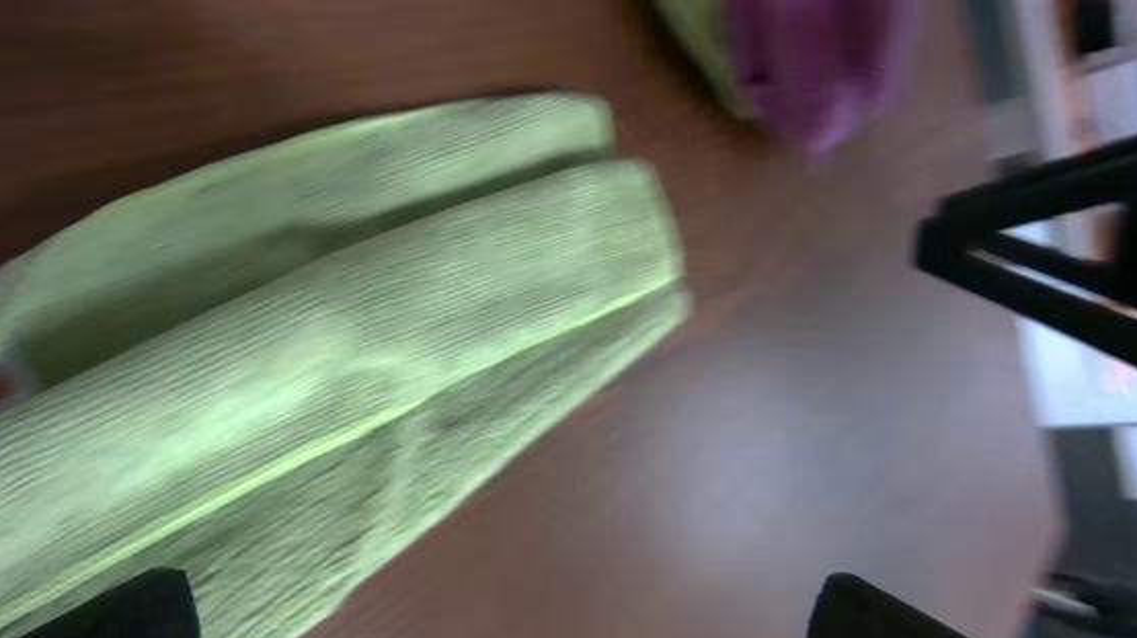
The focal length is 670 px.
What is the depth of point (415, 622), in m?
0.24
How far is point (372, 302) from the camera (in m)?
0.21
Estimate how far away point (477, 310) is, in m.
0.23
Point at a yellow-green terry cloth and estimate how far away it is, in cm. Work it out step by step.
Pixel: (315, 327)
Opposite edges: (89, 216), (345, 595)
Size in pixels = sqrt((345 - 89)**2 + (595 - 216)**2) = 457 px
True size ~ 12.6 cm
Distance = focal length * true size / size in pixels = 670 * 12.6 / 457 = 18.5 cm
